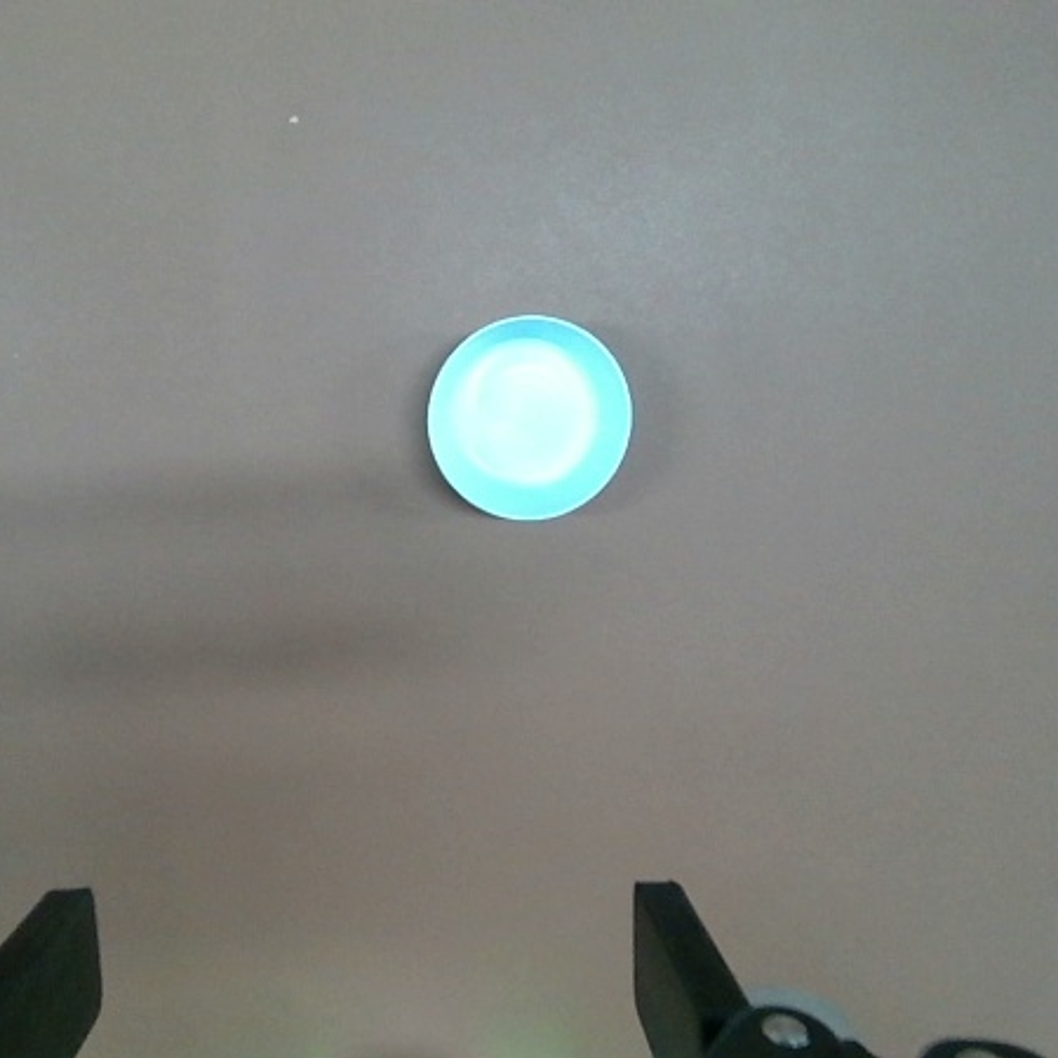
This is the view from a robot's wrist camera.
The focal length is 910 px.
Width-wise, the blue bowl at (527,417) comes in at 12.4 centimetres.
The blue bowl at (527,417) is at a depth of 57.6 centimetres.
